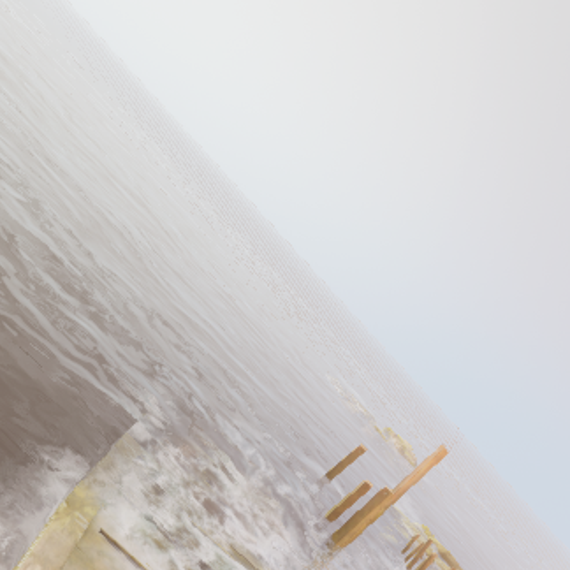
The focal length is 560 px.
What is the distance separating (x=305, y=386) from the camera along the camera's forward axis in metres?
45.9

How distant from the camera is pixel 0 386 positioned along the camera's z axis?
46.4 feet

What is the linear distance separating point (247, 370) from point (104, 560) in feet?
77.8

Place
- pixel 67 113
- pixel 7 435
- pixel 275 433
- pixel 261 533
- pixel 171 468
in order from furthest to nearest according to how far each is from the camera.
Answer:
pixel 67 113
pixel 275 433
pixel 261 533
pixel 171 468
pixel 7 435

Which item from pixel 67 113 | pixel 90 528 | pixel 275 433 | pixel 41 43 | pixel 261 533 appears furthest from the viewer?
pixel 41 43

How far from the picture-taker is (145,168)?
7180cm

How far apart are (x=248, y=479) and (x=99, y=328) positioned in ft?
24.5

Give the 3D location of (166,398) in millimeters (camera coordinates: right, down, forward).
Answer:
(-3940, 4029, 21149)

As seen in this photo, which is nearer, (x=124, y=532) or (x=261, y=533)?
(x=124, y=532)

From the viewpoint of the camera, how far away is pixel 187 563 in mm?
12515

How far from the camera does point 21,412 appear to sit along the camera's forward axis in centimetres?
1396

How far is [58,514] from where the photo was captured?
10428 mm

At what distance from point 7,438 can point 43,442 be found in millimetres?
930

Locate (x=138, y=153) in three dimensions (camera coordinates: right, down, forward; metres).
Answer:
(-17.99, -16.94, 77.67)

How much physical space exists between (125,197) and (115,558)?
37567 millimetres

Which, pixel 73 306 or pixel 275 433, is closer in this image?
pixel 73 306

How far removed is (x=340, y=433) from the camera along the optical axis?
42467 mm

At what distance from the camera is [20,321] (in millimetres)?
17266

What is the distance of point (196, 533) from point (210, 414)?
31.7ft

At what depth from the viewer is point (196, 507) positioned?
48.7 feet

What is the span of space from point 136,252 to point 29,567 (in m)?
26.7

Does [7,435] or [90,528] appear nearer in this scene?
[90,528]

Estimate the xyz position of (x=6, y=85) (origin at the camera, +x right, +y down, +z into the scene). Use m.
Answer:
(-17.85, -13.27, 41.56)
